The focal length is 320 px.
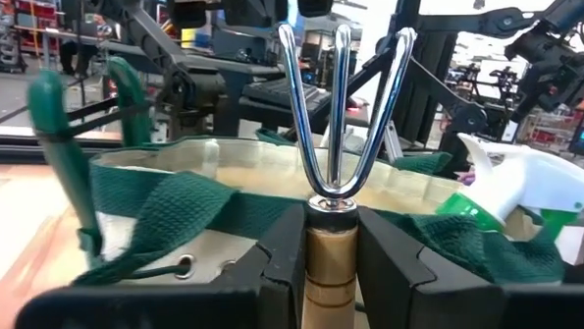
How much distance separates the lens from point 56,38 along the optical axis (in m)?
4.318

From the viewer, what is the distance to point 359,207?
102 mm

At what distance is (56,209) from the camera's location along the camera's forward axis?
1.145ft

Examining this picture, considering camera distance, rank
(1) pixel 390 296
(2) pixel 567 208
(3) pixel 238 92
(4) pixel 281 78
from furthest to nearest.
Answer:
(4) pixel 281 78 > (3) pixel 238 92 > (2) pixel 567 208 > (1) pixel 390 296

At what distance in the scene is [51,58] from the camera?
14.306 feet

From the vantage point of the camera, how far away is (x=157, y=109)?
49.2 centimetres

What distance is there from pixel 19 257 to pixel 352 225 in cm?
31.1

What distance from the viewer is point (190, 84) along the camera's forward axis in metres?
0.469

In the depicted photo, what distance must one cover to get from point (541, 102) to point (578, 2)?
18.8 cm

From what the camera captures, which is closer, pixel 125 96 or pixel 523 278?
pixel 523 278

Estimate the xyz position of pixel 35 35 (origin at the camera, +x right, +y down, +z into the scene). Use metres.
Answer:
(-3.366, -1.692, 4.229)

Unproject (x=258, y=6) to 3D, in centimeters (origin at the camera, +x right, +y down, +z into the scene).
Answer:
(-3.3, -15.8, 31.6)

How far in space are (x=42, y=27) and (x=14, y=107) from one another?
1.806m

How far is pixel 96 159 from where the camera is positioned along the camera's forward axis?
13.2 centimetres

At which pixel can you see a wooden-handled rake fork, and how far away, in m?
(337, 101), 0.093 m

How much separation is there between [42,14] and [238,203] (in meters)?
5.547

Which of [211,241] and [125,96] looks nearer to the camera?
[211,241]

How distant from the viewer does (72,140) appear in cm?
13.3
